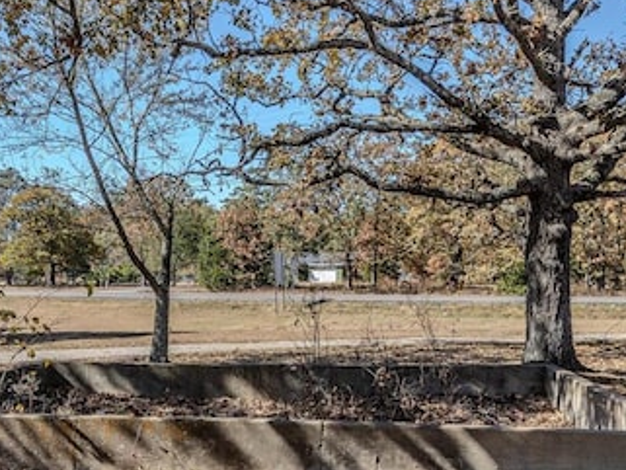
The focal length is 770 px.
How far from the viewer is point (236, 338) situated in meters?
18.6

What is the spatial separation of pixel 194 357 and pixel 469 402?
7003 mm

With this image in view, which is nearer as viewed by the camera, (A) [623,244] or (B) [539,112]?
(B) [539,112]

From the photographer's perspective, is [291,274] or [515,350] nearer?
[515,350]

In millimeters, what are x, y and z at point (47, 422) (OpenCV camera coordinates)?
(-1971, 1390, 5507)

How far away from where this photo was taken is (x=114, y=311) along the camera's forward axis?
30.6 meters

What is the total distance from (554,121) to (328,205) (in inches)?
141

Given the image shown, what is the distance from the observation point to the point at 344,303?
102ft

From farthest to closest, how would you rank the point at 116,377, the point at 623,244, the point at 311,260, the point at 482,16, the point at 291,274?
the point at 311,260 → the point at 291,274 → the point at 623,244 → the point at 482,16 → the point at 116,377

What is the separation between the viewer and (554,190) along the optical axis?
11.1 meters

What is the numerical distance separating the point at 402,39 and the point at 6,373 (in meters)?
7.09

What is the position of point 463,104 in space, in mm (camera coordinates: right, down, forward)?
(1943, -1683, 10251)

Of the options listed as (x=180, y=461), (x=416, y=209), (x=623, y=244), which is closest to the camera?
(x=180, y=461)

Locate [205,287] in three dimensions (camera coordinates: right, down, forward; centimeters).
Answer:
(-650, 321, 4584)

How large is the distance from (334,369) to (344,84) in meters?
5.14

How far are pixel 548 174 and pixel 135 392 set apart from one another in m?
6.53

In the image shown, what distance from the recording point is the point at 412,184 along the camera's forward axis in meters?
12.2

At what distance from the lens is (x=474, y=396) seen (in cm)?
843

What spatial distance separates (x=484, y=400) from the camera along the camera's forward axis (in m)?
8.31

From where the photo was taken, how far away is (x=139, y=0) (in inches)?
282

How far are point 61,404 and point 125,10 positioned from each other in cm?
408

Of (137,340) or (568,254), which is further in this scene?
(137,340)

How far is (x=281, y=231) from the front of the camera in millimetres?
36501
